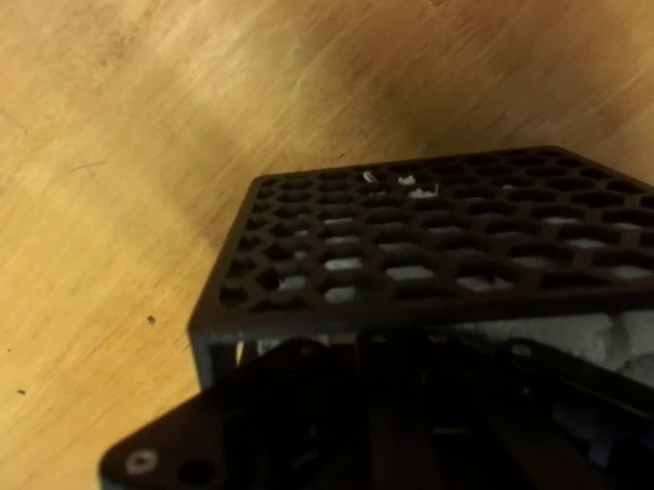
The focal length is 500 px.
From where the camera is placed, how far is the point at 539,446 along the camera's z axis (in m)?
0.081

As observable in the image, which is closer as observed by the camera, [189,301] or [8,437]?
[189,301]

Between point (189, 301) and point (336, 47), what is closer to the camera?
point (336, 47)

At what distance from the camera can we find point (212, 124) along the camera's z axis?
0.223 m

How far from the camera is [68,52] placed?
210mm

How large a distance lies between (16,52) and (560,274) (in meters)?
0.228

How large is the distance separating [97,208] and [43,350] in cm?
9.2

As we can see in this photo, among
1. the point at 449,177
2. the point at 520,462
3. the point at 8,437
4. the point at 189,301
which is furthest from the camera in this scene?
the point at 8,437

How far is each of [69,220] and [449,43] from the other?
19.3 centimetres

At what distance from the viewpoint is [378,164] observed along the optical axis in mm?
227

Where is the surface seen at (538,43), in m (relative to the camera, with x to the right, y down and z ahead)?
(0.088, -0.084, 0.217)

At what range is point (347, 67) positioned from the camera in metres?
0.217

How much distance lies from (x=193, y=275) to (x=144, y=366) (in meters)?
0.064

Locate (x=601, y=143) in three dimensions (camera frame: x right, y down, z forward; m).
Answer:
(0.122, -0.045, 0.233)

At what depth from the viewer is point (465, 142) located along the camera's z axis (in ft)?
0.758

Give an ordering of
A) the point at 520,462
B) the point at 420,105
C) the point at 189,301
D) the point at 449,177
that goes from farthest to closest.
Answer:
the point at 189,301 → the point at 420,105 → the point at 449,177 → the point at 520,462

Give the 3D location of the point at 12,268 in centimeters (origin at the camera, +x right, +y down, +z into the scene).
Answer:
(-16.2, 1.2, 24.6)

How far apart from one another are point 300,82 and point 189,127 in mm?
54

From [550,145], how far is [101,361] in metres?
0.250

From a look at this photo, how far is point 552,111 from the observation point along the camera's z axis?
227 mm

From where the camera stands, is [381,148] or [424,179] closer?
[424,179]

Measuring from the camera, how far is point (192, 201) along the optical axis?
0.236 meters

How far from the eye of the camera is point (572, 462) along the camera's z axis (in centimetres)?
7.8
